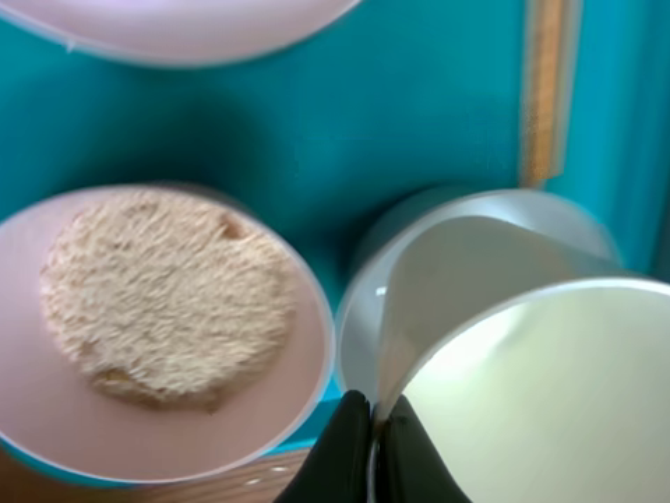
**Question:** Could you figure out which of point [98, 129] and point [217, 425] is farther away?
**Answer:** point [217, 425]

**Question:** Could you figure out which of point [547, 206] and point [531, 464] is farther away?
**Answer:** point [547, 206]

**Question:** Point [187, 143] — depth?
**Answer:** 17.8cm

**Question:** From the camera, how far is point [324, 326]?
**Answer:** 18.5cm

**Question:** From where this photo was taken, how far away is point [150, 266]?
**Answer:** 18.8cm

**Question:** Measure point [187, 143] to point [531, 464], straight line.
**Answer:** 16.1cm

